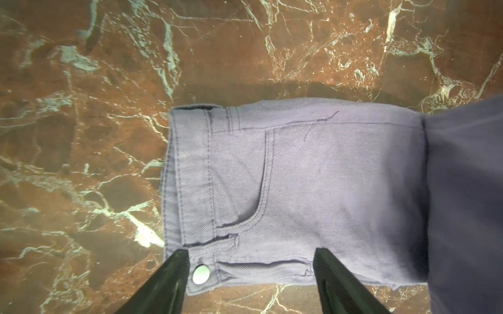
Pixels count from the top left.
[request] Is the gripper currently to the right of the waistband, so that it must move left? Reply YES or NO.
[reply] YES
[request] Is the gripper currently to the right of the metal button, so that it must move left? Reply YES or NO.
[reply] YES
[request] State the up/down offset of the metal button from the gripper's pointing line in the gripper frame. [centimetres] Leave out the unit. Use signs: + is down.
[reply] +10.3
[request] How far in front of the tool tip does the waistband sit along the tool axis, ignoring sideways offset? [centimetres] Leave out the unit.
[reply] 8.5
